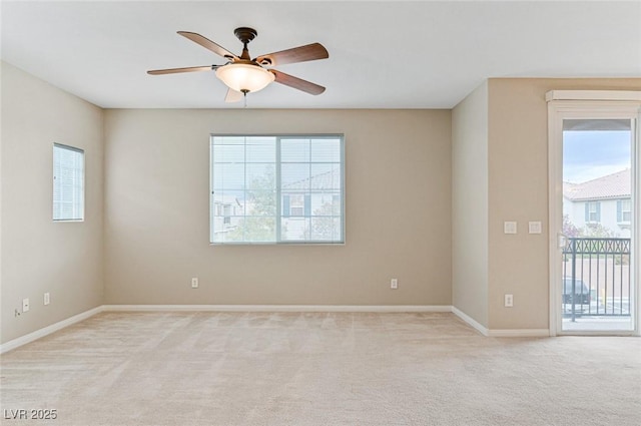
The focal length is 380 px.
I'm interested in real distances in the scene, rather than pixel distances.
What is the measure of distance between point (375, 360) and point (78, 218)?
3727 mm

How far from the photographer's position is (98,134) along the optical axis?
187 inches

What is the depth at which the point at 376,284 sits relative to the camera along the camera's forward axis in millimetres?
4832

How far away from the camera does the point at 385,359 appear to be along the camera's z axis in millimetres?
3178

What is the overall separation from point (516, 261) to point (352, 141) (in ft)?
7.71

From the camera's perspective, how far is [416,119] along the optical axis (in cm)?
484

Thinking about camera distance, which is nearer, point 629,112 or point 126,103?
point 629,112

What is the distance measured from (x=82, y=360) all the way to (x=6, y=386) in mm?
534

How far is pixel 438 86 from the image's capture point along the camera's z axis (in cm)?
402

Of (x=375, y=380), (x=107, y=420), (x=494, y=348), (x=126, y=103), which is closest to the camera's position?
(x=107, y=420)

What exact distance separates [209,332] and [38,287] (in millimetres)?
1754

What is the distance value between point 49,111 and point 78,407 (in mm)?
3024

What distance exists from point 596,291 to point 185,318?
4.48 meters

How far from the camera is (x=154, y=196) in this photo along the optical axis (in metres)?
4.84

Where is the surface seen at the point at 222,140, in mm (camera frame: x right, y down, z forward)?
(-1259, -930, 4863)

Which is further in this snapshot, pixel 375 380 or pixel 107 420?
pixel 375 380

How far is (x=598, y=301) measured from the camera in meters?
3.88

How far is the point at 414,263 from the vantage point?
4844 millimetres

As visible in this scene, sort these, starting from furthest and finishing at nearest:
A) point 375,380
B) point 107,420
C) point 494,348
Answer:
1. point 494,348
2. point 375,380
3. point 107,420

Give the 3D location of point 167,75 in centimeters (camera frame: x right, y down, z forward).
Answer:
(-150, -135, 370)

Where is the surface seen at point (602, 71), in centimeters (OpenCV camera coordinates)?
(272, -136, 364)

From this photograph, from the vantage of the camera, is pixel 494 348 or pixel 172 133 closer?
pixel 494 348

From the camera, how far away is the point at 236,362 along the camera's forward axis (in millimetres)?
3105
